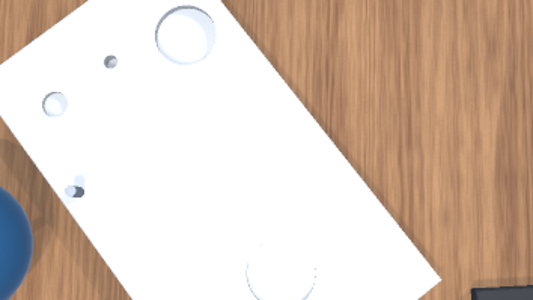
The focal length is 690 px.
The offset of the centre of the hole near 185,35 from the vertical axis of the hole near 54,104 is 61 mm.
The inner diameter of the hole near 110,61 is 6 mm.
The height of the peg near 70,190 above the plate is 11 mm.
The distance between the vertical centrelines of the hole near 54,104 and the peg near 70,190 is 38 mm.
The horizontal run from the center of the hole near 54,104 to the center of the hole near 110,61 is 29 mm.
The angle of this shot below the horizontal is 83 deg.
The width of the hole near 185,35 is 26 mm.
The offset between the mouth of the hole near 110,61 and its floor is 6 mm.
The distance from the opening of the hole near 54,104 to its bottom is 3 mm.
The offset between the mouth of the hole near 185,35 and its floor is 5 mm.
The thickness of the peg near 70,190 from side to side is 4 mm.
